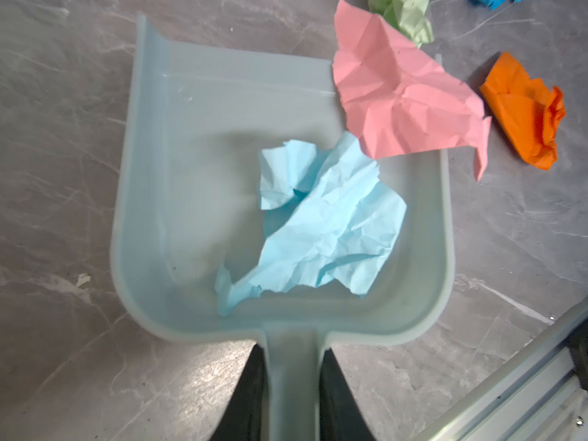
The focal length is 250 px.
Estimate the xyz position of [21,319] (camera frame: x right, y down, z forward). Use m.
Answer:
(-0.148, 0.050, 0.133)

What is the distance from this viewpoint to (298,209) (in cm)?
9.0

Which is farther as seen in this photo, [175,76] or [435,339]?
[435,339]

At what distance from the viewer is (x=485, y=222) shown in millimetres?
241

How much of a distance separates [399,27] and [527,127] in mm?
180

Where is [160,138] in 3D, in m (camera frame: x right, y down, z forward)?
(-0.056, -0.032, 0.102)

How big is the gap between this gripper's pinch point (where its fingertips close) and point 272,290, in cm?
2.5

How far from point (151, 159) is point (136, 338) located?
0.356 ft

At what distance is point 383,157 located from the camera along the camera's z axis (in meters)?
0.107

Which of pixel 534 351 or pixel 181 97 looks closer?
pixel 181 97

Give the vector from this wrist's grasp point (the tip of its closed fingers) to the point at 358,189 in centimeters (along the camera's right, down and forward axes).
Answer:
(2.8, -6.1, 0.4)

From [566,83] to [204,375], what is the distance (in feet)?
1.563

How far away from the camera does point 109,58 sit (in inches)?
6.05

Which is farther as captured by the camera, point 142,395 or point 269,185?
point 142,395

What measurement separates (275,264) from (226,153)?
0.049 metres

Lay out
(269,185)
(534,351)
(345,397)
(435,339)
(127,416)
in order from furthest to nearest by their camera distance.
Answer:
(534,351) > (435,339) > (127,416) > (269,185) > (345,397)

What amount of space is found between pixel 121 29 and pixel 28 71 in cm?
5.8

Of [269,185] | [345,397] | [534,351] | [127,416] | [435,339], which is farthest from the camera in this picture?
[534,351]

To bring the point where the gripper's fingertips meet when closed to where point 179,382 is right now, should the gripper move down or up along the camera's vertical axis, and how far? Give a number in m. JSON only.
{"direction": "down", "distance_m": 0.044}

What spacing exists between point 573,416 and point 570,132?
286 mm

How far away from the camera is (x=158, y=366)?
0.151 metres

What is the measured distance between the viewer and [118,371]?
5.71 inches

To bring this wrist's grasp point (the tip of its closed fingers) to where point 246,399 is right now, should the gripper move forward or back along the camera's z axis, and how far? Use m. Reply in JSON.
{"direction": "back", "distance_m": 0.023}

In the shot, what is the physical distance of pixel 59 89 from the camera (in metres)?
0.145

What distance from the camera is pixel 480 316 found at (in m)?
0.230

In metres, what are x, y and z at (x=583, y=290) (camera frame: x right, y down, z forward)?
(0.320, 0.071, 0.278)

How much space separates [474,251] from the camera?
0.768 feet
